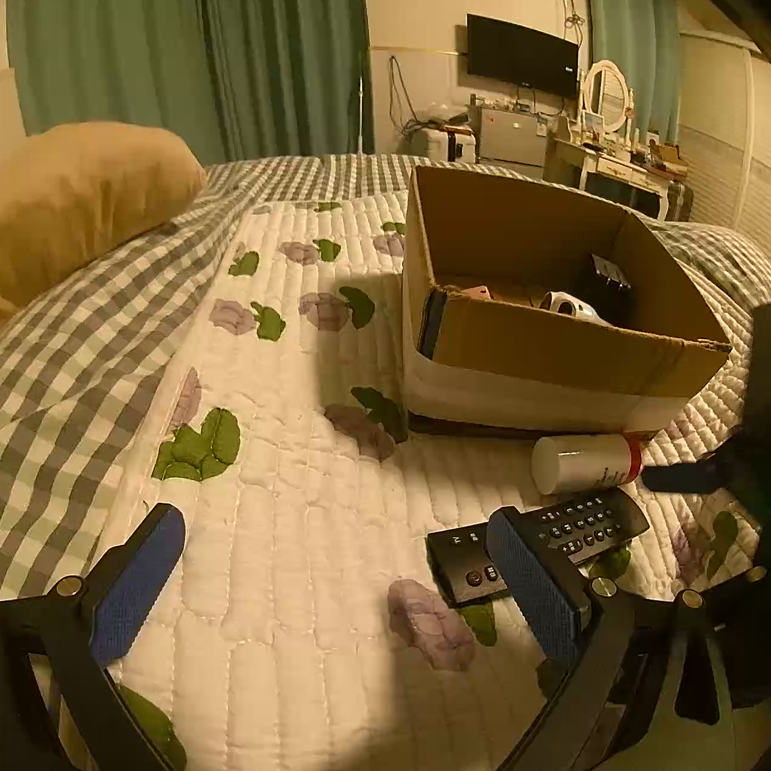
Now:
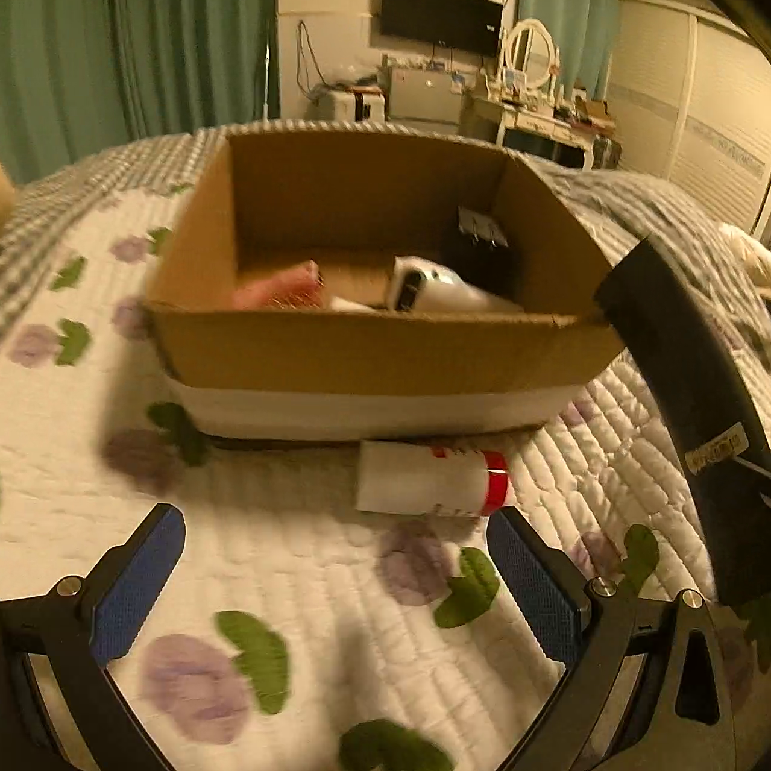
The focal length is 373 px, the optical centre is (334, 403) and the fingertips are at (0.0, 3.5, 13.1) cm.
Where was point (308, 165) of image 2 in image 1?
[479, 203]
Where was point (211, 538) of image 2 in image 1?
[424, 501]
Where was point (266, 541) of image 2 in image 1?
[467, 507]
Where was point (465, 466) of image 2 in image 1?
[619, 453]
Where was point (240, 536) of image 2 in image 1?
[447, 502]
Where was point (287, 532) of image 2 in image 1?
[482, 501]
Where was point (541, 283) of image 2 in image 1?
[649, 320]
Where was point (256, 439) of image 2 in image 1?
[455, 421]
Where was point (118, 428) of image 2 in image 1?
[329, 401]
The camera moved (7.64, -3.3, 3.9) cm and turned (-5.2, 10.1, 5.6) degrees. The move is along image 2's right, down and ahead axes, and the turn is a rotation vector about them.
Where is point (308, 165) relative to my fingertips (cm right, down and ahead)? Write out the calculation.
Same point in image 1: (479, 203)
Lens distortion: too large to triangulate
Depth by eye ≈ 23.0 cm
Right of the camera ≈ -1.9 cm
Down from the camera ≈ -17.3 cm
From the fingertips = (right, down, depth) − fingertips = (-1.9, -17.3, 23.0) − (0.0, 3.5, 13.1) = (-1.9, -20.8, 9.9) cm
Between the fingers? no
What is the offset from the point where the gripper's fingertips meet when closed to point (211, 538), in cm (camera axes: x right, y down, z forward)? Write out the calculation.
Same point in image 1: (424, 501)
Lens distortion: too large to triangulate
Depth by eye ≈ 16.3 cm
Right of the camera ≈ -5.9 cm
Down from the camera ≈ 6.5 cm
From the fingertips = (right, down, depth) − fingertips = (-5.9, 6.5, 16.3) − (0.0, 3.5, 13.1) = (-5.9, 3.0, 3.2) cm
Between the fingers? no
